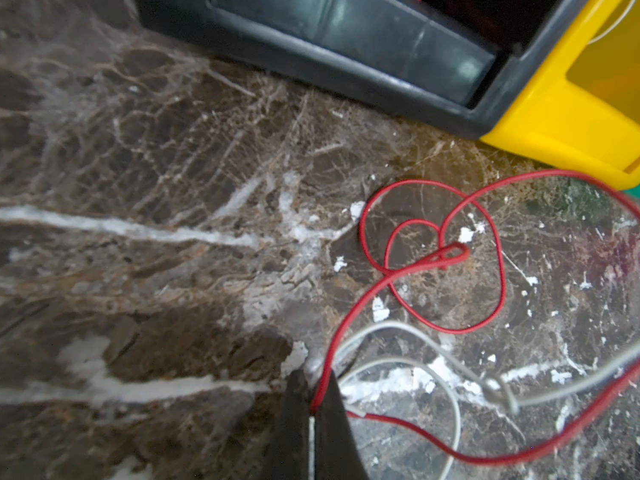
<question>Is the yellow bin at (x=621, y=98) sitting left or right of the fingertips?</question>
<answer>right</answer>
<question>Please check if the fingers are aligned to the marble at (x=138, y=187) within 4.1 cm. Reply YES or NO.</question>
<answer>NO</answer>
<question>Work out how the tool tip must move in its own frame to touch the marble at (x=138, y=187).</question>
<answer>left: 2.0 in, up: 2.3 in and forward: 0.8 in</answer>
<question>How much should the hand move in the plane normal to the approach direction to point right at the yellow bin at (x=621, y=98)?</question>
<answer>right: 6.8 in and up: 2.9 in</answer>
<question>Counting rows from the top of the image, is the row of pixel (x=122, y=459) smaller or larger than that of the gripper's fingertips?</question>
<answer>larger</answer>
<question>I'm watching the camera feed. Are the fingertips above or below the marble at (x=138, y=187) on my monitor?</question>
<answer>below</answer>
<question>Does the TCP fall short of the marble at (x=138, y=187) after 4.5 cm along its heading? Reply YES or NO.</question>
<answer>NO</answer>
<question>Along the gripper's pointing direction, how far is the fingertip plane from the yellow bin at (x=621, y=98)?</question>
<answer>approx. 4.3 in</answer>
